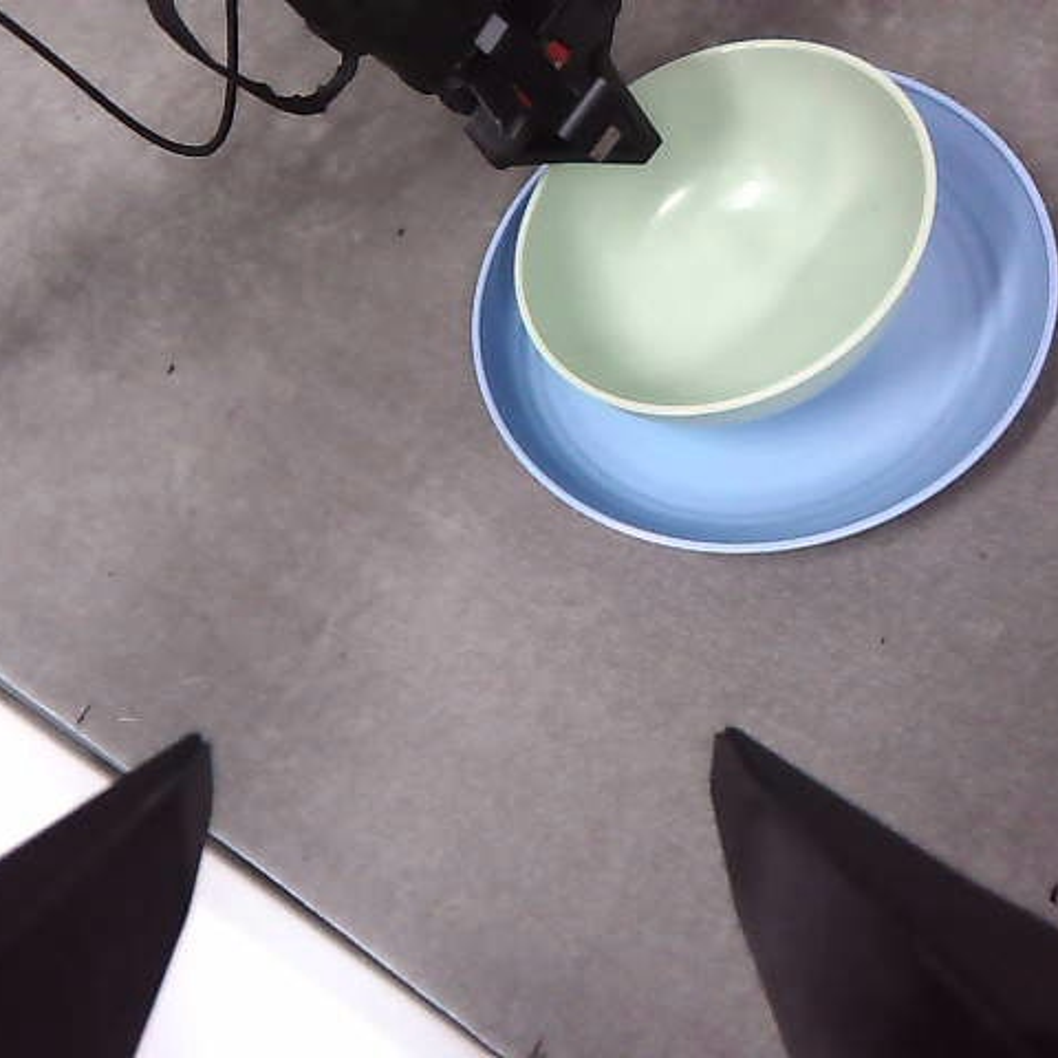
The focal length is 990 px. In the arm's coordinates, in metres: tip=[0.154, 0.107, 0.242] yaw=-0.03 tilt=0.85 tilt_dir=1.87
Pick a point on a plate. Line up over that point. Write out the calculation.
Plate: at (796, 472)
Spot straight below the gripper: (699, 895)
Offset right in the picture ≈ 0.047 m
Offset up in the picture ≈ 0.138 m
Picture right, in the arm's axes = (cos(yaw), sin(yaw)) = (cos(-0.03), sin(-0.03)) = (1.000, -0.030)
Picture up, in the arm's axes = (-sin(yaw), cos(yaw)) = (0.030, 1.000)
Move = offset right × picture right + offset up × picture up = 0.047 × (1.000, -0.030) + 0.138 × (0.030, 1.000) = (0.051, 0.137) m
Target = tip + move = (0.154, 0.107) + (0.051, 0.137) = (0.205, 0.244) m
Distance to move = √(0.051² + 0.137²) = 0.146 m
Lined up already (within 0.02 m)? 0.146 ≥ 0.02, so no
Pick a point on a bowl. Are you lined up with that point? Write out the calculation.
Bowl: at (719, 221)
Spot straight below the gripper: (699, 895)
Offset right in the picture ≈ 0.032 m
Offset up in the picture ≈ 0.239 m
Picture right, in the arm's axes = (cos(yaw), sin(yaw)) = (cos(-0.03), sin(-0.03)) = (1.000, -0.030)
Picture up, in the arm's axes = (-sin(yaw), cos(yaw)) = (0.030, 1.000)
Move = offset right × picture right + offset up × picture up = 0.032 × (1.000, -0.030) + 0.239 × (0.030, 1.000) = (0.039, 0.238) m
Target = tip + move = (0.154, 0.107) + (0.039, 0.238) = (0.193, 0.345) m
Distance to move = √(0.039² + 0.238²) = 0.241 m
Lined up (within 0.02 m)? 0.241 ≥ 0.02, so no
